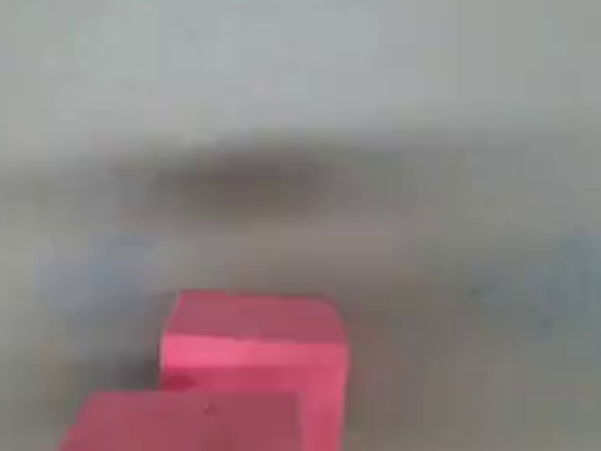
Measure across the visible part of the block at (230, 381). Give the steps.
True size ≈ 6.0 cm
Edges: (161, 375), (345, 392)
Size in the image = √((345 − 161)² + (392 − 375)²) = 185 px
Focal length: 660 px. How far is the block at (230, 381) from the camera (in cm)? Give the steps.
Depth = focal length × true size / size in the image = 660 × 6.0 / 185 = 21.4 cm
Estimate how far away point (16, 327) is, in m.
0.279
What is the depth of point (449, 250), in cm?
26.8
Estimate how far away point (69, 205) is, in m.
0.267
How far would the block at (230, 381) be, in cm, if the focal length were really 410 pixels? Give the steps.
Depth = focal length × true size / size in the image = 410 × 6.0 / 185 = 13.3 cm
